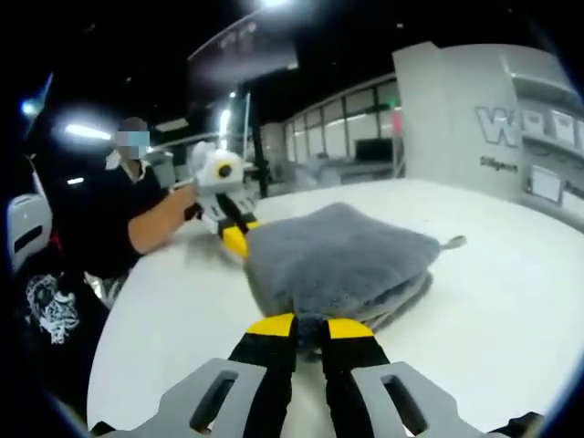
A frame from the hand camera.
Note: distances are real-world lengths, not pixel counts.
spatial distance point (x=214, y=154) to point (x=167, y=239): 11 in
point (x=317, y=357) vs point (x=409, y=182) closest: point (x=317, y=357)
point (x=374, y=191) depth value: 27 in
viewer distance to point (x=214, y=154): 10 in
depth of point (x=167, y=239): 16 in
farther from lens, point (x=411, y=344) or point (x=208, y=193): point (x=208, y=193)
